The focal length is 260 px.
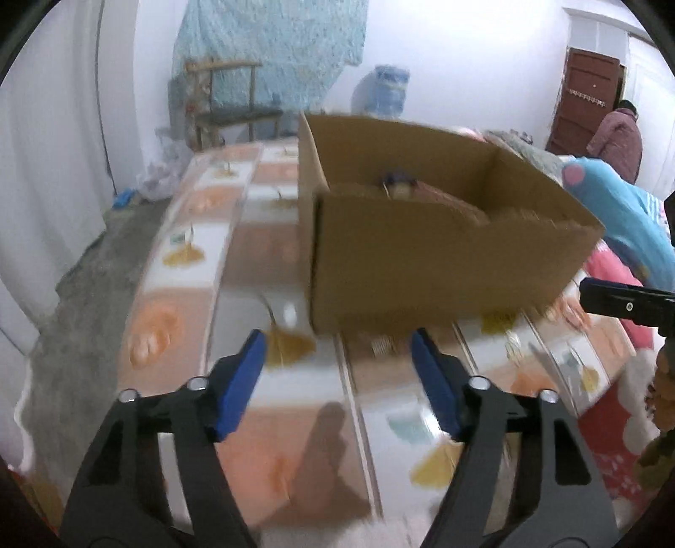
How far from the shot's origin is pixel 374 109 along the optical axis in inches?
58.80

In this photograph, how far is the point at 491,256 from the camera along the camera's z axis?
165 millimetres

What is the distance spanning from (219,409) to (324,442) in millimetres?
89

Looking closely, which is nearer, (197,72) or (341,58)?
(197,72)

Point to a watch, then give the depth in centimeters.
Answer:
(399, 184), 32.2 centimeters

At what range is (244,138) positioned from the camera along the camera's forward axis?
1521 millimetres

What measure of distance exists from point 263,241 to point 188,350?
0.13 m

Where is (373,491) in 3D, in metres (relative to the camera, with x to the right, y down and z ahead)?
(0.019, 0.123, 0.104)

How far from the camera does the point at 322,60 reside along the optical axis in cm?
132.2

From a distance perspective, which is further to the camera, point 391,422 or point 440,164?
point 440,164

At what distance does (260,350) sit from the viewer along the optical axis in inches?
4.08

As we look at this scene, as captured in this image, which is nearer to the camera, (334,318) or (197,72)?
(334,318)

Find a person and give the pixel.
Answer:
[616,135]

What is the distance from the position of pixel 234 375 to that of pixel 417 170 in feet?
1.16

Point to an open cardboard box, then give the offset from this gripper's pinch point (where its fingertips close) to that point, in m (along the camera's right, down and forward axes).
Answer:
(443,261), offset (0.068, -0.040, 0.030)

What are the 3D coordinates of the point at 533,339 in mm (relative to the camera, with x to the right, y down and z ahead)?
(187, 67, 192)

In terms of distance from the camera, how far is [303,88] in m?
1.45

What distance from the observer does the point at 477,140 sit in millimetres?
319

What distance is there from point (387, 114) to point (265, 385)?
71.28 inches

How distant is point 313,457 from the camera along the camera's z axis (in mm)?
118
